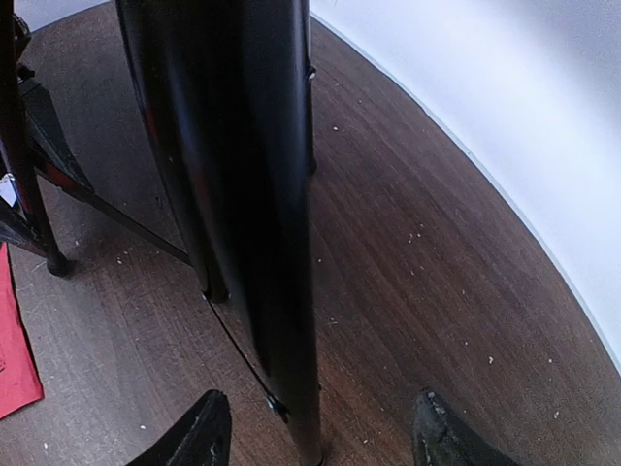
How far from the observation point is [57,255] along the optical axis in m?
0.22

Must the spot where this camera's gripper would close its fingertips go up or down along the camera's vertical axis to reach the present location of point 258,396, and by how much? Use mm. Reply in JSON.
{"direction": "down", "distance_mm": 63}

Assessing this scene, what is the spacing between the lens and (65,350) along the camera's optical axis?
192 millimetres

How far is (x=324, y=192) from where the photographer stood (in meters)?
0.30

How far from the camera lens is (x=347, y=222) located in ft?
0.96

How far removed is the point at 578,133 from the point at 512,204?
0.12 m

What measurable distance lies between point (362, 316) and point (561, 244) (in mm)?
278

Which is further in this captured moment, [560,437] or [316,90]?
[316,90]

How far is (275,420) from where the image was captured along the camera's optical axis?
20.6 cm

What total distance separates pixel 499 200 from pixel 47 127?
0.43 m

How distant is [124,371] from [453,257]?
0.30 metres

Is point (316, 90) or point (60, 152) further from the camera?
point (316, 90)

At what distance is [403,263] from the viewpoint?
0.28m

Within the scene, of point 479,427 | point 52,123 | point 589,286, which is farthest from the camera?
point 589,286

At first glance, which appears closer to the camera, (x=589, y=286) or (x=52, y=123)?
(x=52, y=123)

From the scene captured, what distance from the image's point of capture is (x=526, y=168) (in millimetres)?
333

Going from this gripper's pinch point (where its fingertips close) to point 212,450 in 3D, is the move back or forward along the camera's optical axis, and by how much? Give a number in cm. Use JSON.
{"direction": "back", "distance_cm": 1.7}

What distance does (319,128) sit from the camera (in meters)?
0.34

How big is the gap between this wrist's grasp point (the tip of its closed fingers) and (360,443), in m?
0.16

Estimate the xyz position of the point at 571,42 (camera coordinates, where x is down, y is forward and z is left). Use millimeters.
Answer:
(-188, 220, -256)

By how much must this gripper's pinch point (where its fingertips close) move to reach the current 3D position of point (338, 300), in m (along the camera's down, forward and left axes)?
(0.001, 0.166, -0.016)

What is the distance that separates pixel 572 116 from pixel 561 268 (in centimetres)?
18.1

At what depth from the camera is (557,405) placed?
0.24 meters

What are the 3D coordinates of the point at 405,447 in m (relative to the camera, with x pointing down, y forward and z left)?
(0.167, 0.211, -0.069)

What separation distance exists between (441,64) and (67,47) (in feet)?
1.78

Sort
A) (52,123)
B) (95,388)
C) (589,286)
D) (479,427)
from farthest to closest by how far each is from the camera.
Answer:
(589,286), (479,427), (95,388), (52,123)

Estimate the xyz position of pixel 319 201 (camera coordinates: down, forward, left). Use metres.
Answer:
(-0.027, 0.298, -0.004)
